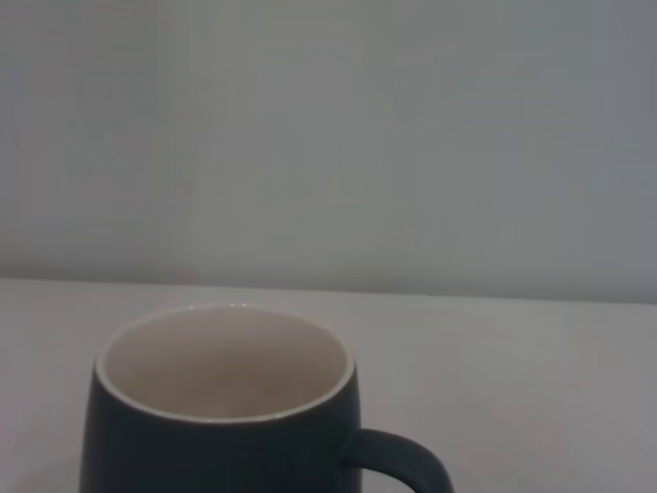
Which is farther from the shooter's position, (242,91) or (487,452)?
(242,91)

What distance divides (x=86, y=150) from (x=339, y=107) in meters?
0.182

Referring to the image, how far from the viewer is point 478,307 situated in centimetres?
48.9

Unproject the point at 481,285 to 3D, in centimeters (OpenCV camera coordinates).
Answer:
(12.2, 3.1, 51.7)

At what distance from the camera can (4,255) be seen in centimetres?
46.3

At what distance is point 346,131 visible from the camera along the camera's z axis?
457 mm

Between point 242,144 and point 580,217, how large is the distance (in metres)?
0.271

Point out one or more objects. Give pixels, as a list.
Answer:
- gray cup [221,412]

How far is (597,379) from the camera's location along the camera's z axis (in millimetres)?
406

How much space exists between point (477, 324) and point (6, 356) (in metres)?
0.315

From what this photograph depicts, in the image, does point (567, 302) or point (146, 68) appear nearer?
point (146, 68)

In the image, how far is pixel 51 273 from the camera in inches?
18.80

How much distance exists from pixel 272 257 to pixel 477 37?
222 millimetres

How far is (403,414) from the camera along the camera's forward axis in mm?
354

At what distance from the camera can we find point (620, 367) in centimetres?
42.3

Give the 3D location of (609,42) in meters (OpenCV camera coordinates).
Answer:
(0.197, -0.148, 0.453)

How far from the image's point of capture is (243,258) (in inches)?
19.26

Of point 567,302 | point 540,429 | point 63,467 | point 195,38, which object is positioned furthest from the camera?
point 567,302
